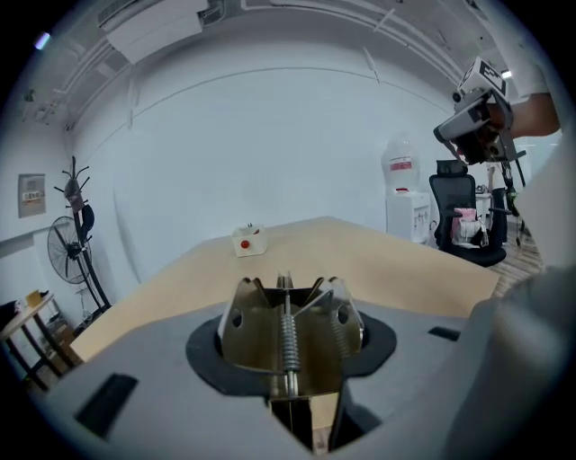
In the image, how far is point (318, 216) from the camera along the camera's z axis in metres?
1.080

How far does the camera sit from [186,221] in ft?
3.132

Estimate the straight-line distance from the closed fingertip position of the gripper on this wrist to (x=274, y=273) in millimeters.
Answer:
265

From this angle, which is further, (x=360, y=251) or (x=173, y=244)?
(x=173, y=244)

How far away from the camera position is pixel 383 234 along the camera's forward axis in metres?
0.474

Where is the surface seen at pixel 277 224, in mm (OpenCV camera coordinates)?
(-90, -33, 1053)

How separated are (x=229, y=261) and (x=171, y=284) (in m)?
0.228

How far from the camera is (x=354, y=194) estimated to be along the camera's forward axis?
1.084m

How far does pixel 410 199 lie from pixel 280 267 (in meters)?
1.136

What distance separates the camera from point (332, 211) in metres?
1.088

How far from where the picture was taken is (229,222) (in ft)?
3.296

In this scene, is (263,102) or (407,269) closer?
(407,269)

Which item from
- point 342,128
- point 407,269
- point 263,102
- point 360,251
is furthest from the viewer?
point 342,128

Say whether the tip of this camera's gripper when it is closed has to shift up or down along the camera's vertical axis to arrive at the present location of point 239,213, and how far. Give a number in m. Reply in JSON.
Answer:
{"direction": "up", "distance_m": 0.169}

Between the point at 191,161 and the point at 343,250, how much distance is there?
1206mm

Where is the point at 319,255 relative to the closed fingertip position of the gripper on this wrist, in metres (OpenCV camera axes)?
(0.090, 0.034, 0.311)

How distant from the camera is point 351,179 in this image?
1.057 m

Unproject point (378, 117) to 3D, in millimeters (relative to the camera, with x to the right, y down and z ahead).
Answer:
(884, -1106, 974)

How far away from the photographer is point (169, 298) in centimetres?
28.3

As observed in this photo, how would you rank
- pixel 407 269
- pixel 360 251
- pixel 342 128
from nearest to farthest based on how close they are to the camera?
1. pixel 407 269
2. pixel 360 251
3. pixel 342 128

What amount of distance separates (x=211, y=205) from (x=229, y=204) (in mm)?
140

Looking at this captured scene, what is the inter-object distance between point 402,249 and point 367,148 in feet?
3.645

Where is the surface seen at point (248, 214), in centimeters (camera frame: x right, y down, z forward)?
(-30.8, -10.8, 101.1)

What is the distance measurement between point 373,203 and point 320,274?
1.122m

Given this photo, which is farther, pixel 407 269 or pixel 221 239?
pixel 221 239

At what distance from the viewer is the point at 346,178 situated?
1050mm

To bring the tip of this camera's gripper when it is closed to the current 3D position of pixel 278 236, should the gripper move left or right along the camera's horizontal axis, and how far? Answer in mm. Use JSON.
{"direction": "left", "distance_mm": 66}
